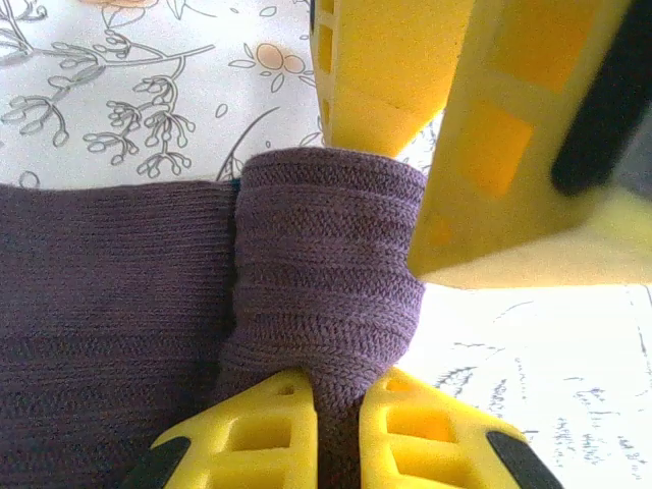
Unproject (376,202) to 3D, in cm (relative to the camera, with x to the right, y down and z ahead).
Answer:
(1.1, -1.0, 8.9)

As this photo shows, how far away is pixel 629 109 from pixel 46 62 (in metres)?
0.15

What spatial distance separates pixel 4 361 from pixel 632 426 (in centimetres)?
22.0

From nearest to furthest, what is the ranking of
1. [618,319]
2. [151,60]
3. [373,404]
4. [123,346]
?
[373,404] → [123,346] → [151,60] → [618,319]

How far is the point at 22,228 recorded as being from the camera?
99 millimetres

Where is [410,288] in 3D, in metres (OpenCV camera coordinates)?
(0.018, 0.010, 0.088)

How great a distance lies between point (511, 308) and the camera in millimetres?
161

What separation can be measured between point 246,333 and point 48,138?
0.08 m

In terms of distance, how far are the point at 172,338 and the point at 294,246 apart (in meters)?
0.04

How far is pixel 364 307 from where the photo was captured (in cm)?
8.3

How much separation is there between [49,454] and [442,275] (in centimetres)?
9.1

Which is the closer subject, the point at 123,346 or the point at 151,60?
the point at 123,346

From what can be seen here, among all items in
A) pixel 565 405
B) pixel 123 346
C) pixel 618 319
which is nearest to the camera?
pixel 123 346

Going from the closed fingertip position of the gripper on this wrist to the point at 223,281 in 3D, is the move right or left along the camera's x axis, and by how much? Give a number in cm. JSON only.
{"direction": "left", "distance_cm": 3.1}

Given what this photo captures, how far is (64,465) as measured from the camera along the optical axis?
3.35 inches

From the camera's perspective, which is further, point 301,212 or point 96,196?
point 96,196

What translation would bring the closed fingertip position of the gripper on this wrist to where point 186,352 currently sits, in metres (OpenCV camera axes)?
(-0.038, -0.007, 0.006)

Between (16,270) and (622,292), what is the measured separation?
24.2cm

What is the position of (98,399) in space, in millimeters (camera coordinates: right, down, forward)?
(-53, 35, 90)

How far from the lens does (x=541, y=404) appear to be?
0.492 feet

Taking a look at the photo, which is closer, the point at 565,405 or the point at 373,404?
the point at 373,404

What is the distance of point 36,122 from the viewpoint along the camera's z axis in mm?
113

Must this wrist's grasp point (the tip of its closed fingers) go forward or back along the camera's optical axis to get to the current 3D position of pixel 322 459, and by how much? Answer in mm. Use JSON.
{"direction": "back", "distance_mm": 20}

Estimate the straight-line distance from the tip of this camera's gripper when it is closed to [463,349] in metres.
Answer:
0.07

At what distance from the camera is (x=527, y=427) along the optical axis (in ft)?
0.47

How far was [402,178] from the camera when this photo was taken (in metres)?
0.09

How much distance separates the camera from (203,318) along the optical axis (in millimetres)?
103
